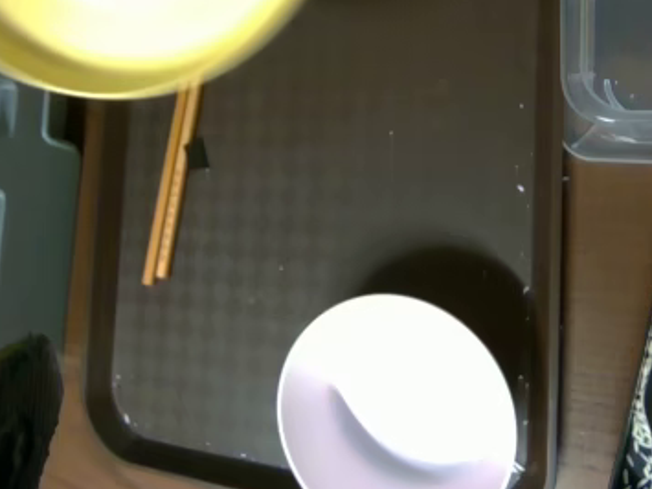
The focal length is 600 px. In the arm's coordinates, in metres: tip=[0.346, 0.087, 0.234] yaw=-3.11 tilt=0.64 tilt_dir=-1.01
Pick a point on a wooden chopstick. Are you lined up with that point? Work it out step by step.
Wooden chopstick: pixel (164, 227)
Where the gripper would land if lowered vertically: (507, 288)
Offset right in the picture: about -0.218 m
Offset up in the picture: about 0.033 m
Picture right, in the arm's axes = (cos(yaw), sin(yaw)) = (cos(-3.11), sin(-3.11)) = (-1.000, -0.032)
Picture up, in the arm's axes = (-sin(yaw), cos(yaw)) = (0.032, -1.000)
Move = offset right * picture right + offset up * picture up = -0.218 * (-1.000, -0.032) + 0.033 * (0.032, -1.000) = (0.219, -0.026) m
Target = tip + move = (0.346, 0.087) + (0.219, -0.026) = (0.565, 0.061) m
Length of the move = sqrt(0.219^2 + (-0.026)^2) = 0.221 m
Lined up (within 0.02 m)? 0.221 >= 0.02, so no
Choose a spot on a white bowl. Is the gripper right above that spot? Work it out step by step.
White bowl: pixel (397, 423)
Where the gripper would land if lowered vertically: (507, 288)
Offset right in the picture: about -0.059 m
Offset up in the picture: about -0.074 m
Picture right, in the arm's axes = (cos(yaw), sin(yaw)) = (cos(-3.11), sin(-3.11)) = (-1.000, -0.032)
Picture up, in the arm's axes = (-sin(yaw), cos(yaw)) = (0.032, -1.000)
Move = offset right * picture right + offset up * picture up = -0.059 * (-1.000, -0.032) + (-0.074) * (0.032, -1.000) = (0.057, 0.076) m
Target = tip + move = (0.346, 0.087) + (0.057, 0.076) = (0.403, 0.163) m
Length of the move = sqrt(0.057^2 + 0.076^2) = 0.095 m
Lined up (within 0.02 m)? 0.095 >= 0.02, so no
